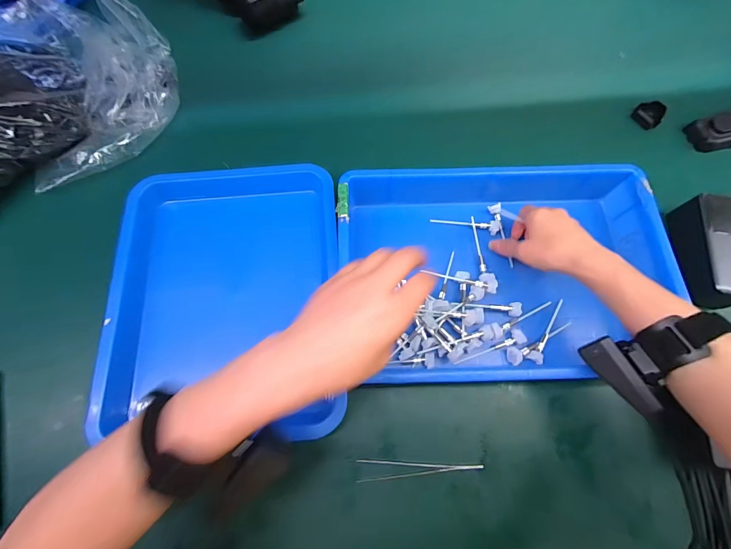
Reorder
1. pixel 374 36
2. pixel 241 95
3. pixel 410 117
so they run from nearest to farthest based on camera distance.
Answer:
pixel 241 95, pixel 374 36, pixel 410 117

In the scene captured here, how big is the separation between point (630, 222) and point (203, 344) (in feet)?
1.847

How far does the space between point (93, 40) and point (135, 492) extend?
547mm

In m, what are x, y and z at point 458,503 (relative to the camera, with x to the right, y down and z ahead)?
(0.093, 0.229, 0.336)

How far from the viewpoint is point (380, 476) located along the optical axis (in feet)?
1.132

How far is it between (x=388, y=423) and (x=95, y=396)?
0.965 feet

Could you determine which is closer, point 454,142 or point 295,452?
point 295,452

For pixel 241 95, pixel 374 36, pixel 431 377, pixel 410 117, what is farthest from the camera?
pixel 410 117

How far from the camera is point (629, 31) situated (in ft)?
1.802

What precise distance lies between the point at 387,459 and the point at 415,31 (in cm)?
69.1

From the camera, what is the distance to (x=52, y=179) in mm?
428

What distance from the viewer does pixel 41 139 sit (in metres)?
0.426

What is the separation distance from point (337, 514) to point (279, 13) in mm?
705

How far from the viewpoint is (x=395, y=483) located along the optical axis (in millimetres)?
342

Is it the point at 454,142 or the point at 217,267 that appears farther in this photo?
the point at 454,142

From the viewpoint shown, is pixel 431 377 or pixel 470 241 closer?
pixel 431 377

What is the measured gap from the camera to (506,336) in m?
0.386

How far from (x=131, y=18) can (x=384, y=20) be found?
39.5 cm

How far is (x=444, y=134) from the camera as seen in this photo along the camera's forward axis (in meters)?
0.690

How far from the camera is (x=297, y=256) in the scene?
0.599 metres

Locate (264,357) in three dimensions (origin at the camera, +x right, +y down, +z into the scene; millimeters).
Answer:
(-67, 55, 223)

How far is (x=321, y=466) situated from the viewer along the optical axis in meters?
0.353

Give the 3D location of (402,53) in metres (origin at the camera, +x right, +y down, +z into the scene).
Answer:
(0.069, -0.411, 0.625)
